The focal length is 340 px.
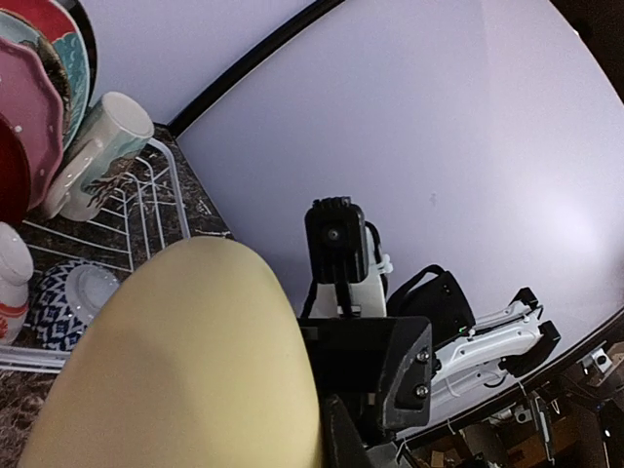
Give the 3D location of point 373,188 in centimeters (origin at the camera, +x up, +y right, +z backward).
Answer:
(9.8, 14.8, -69.2)

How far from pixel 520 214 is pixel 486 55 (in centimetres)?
35.5

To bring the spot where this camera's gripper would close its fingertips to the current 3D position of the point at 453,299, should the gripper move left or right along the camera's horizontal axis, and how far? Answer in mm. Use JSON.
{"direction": "right", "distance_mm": 125}

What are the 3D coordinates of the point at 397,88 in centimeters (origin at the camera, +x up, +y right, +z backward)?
(31.3, 20.0, -64.8)

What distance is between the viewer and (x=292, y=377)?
8.0 cm

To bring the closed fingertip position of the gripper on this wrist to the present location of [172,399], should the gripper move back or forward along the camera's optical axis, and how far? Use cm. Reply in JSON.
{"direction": "back", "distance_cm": 3.4}

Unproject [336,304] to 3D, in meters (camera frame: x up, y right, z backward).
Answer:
(-0.048, 0.023, -0.229)

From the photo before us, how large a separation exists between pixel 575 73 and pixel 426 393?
79.2cm

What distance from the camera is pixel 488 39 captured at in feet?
1.87

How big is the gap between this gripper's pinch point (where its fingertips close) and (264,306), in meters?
0.04

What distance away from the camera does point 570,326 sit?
0.59 m

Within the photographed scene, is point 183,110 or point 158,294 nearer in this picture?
point 158,294

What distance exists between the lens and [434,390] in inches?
17.82

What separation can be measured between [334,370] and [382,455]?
2.133 ft

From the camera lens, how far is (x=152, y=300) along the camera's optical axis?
80 mm

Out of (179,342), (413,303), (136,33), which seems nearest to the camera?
(179,342)

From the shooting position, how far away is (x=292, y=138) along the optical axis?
0.73 metres

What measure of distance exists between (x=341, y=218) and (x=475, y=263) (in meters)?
0.56

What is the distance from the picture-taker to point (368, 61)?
25.83 inches

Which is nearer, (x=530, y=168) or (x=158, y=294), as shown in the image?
(x=158, y=294)

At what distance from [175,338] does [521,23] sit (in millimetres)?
864

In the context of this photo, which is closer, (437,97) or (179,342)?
(179,342)

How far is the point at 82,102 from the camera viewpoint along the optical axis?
26.7 cm

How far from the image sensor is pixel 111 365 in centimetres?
6.2

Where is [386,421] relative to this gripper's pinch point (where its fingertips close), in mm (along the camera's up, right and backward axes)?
(-22, 32, -27)

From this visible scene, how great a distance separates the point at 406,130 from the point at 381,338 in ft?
1.87

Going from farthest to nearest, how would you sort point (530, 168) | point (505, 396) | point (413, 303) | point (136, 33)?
point (505, 396) > point (530, 168) > point (136, 33) > point (413, 303)
